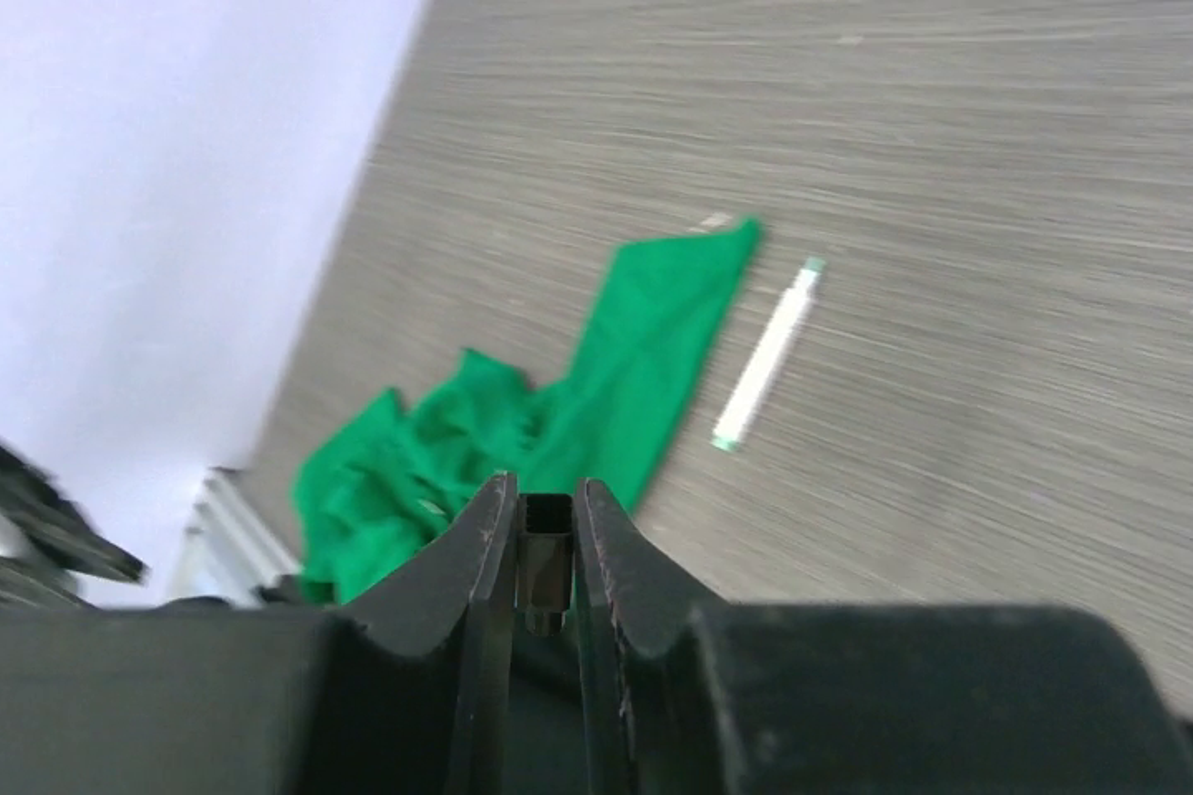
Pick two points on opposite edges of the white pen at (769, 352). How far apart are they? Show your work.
Actual span ≈ 11.3 cm
Edges: (721, 447), (818, 259)
Apparent span = √((818 − 721)² + (447 − 259)²) = 212 px
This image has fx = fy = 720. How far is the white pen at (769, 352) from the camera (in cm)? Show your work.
Depth = focal length × actual span / apparent span = 720 × 11.3 / 212 = 38.4 cm
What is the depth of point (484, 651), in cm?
7.8
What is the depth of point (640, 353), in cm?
42.8
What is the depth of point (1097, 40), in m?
0.317
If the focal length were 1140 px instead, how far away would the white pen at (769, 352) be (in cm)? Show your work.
Depth = focal length × actual span / apparent span = 1140 × 11.3 / 212 = 60.8 cm
